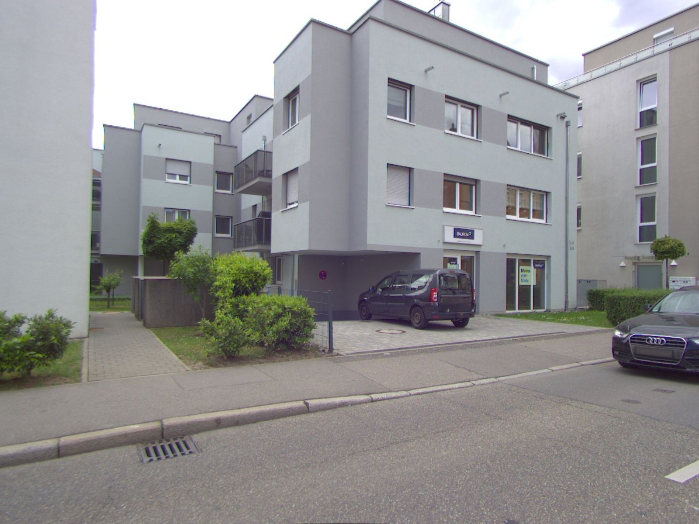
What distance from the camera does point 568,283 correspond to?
19584 mm

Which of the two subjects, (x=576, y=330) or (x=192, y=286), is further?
(x=576, y=330)

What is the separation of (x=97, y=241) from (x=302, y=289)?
46.0 ft

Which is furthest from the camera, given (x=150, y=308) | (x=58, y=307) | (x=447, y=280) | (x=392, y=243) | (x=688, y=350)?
(x=392, y=243)

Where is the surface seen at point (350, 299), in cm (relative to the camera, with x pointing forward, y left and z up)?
(1867, -3, -156)

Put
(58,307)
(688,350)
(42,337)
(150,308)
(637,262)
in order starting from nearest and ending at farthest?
(42,337) < (688,350) < (58,307) < (150,308) < (637,262)

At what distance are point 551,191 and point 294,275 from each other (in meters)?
11.7

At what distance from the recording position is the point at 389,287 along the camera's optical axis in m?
13.2

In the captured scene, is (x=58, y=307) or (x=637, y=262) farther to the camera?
(x=637, y=262)

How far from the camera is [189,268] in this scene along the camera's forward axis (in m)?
9.75

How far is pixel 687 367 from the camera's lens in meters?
7.49

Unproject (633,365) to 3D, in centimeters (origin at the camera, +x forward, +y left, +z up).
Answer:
(789, -515, -180)

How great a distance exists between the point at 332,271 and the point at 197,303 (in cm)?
786

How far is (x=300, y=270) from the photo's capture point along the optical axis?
59.8 ft

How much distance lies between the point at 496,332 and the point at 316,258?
30.6 ft

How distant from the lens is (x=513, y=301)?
707 inches

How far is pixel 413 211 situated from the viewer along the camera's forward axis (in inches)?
583

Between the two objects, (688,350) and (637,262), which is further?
(637,262)

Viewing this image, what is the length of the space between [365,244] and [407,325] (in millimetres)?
2986

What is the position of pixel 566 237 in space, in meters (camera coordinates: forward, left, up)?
(19.53, -9.75, 1.07)

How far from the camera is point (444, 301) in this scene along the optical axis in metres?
11.5

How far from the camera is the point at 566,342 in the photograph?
9.89 meters

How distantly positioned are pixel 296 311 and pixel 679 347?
21.0ft
